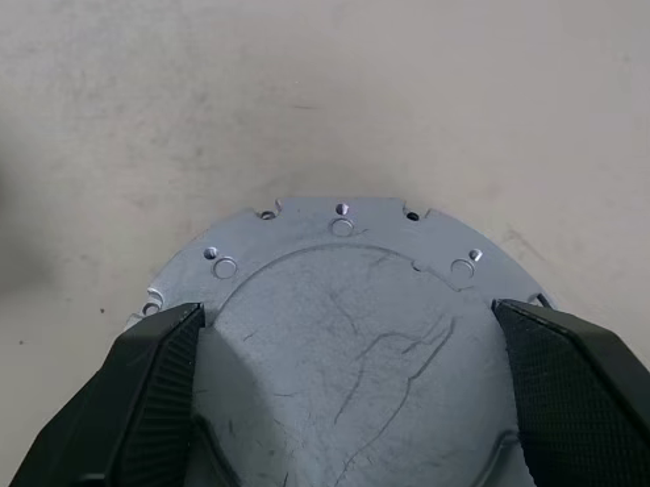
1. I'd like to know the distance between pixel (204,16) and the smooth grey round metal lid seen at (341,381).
I get 0.161 metres.
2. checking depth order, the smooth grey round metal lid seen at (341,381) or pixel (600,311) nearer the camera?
The smooth grey round metal lid seen at (341,381) is nearer the lens.
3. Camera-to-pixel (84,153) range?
0.166 metres, roughly.
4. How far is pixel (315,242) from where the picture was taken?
Estimated at 0.106 metres.
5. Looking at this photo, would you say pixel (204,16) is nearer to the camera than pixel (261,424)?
no
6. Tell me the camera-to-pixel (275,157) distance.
The camera is 0.169 metres from pixel (275,157).
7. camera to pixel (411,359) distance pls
I'd say 0.093 metres.
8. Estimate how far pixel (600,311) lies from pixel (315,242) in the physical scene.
My estimate is 0.085 metres.
